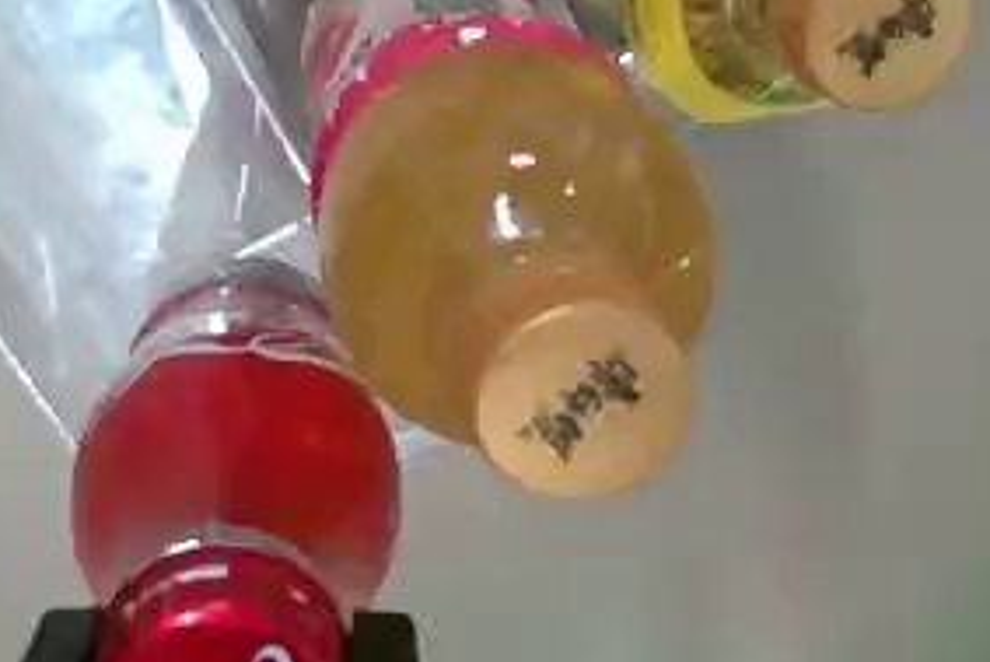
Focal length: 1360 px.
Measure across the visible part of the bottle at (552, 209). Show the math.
Actual span ~ 6.3 cm
Edges: (320, 226), (700, 199)
Apparent span = sqrt((700 - 320)**2 + (226 - 199)**2) = 381 px
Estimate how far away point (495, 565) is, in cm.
53.4
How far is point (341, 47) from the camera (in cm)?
30.7
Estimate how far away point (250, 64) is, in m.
0.460
